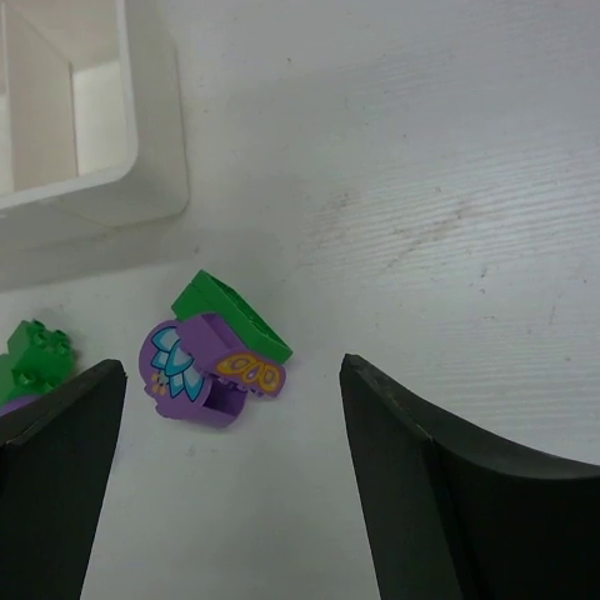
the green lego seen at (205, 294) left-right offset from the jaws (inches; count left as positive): +0.7
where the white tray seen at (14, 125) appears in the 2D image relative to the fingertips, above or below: above
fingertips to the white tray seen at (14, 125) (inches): 8.5
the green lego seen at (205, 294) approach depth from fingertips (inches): 3.8
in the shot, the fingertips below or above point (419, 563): above
